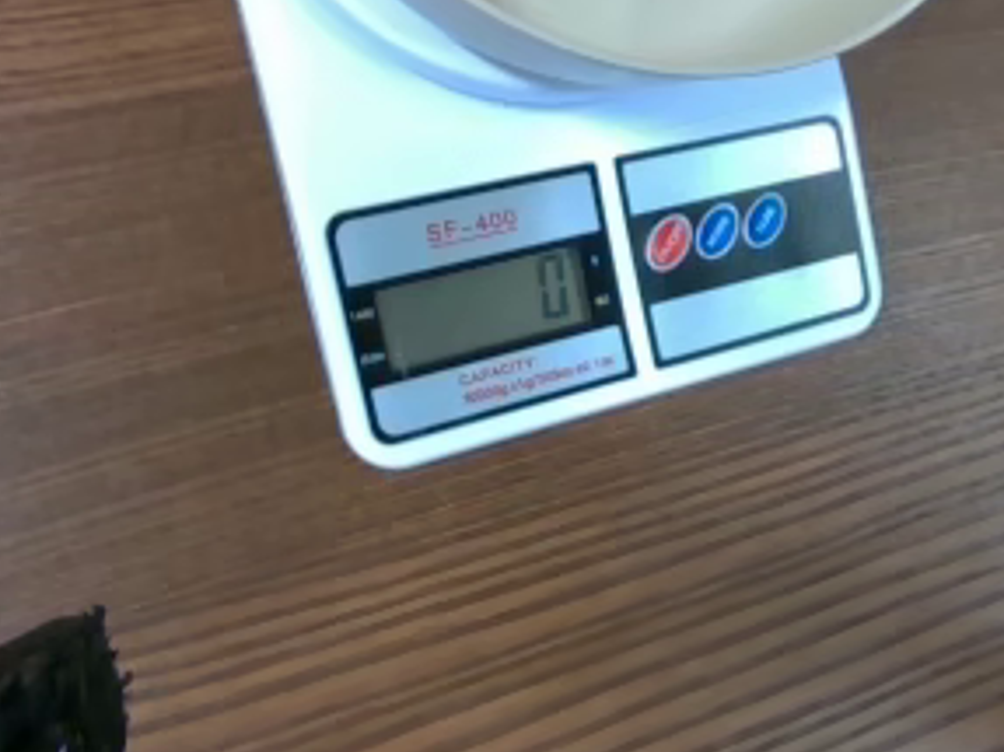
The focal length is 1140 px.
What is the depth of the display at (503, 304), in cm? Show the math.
Physical size: about 4.9 cm
Opposite edges: (385, 333), (582, 286)
Size in pixels = sqrt((582 - 385)^2 + (333 - 286)^2) = 203 px
Distance from the camera = focal length * physical size / size in pixels = 1140 * 4.9 / 203 = 27.5 cm
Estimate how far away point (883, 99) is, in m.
0.347
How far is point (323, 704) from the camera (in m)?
0.271
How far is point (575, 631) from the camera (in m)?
0.295
